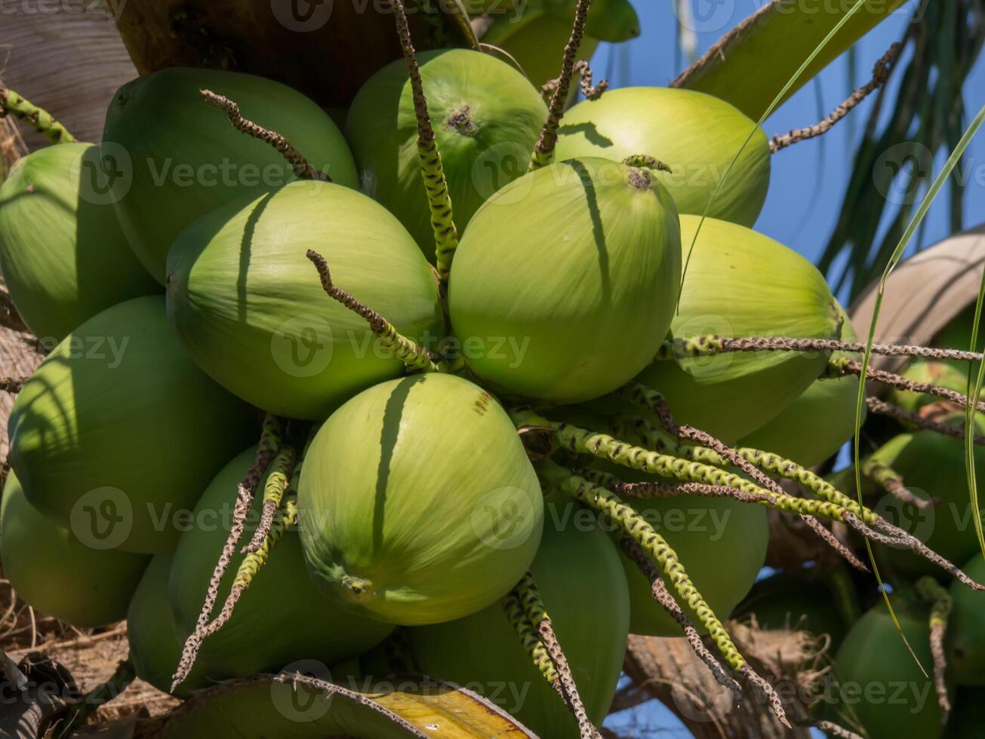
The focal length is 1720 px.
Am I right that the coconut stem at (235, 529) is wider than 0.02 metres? no
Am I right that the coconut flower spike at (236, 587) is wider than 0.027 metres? no
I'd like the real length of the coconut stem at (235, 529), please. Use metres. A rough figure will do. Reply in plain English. 0.2 metres, roughly.
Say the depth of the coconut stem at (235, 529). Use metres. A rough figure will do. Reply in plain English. The depth is 1.3 metres.
